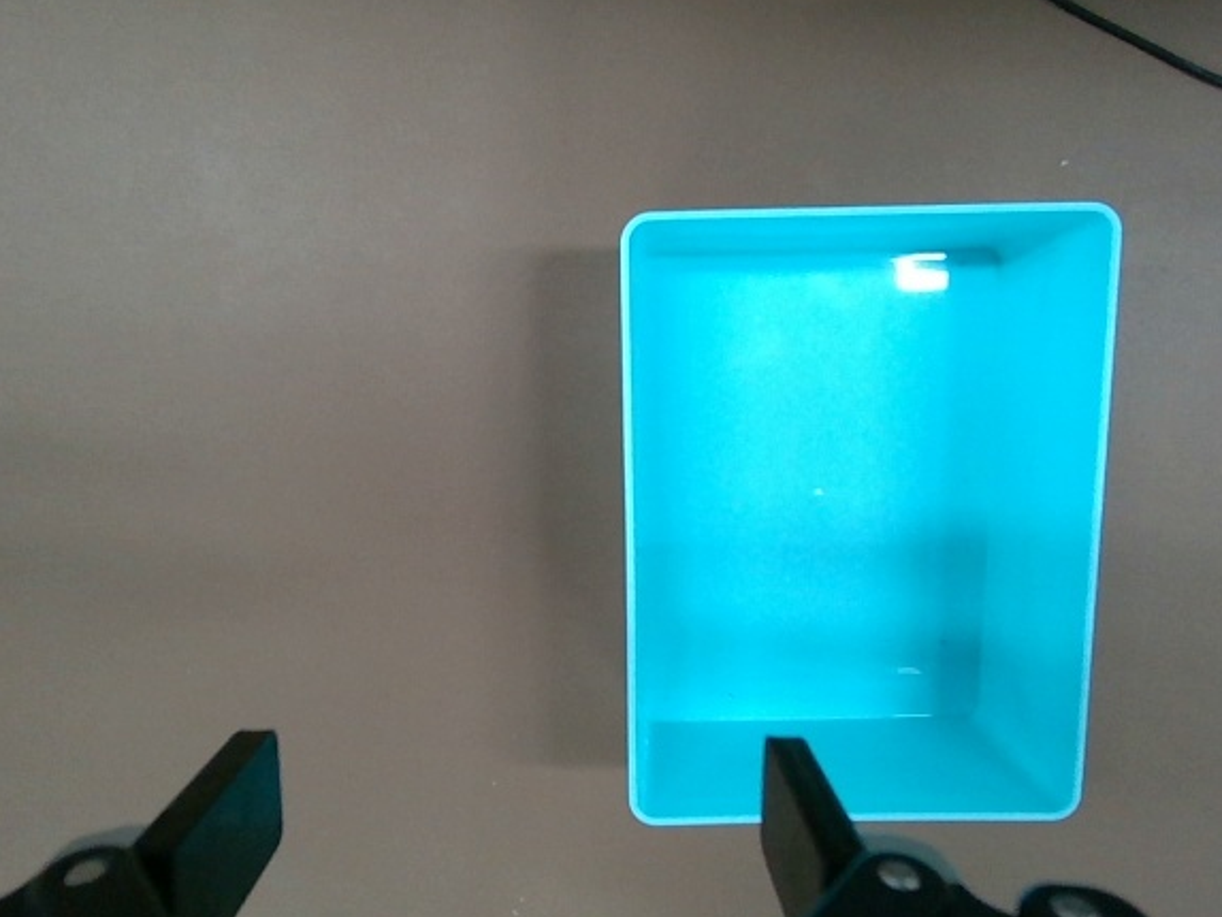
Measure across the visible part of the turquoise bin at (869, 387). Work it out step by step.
True size: about 25.6 cm
Opposite edges: (629, 514), (1102, 511)
Apparent size = sqrt((1102 - 629)^2 + (514 - 511)^2) = 473 px
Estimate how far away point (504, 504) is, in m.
0.523
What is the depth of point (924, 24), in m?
0.476
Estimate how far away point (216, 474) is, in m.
0.525
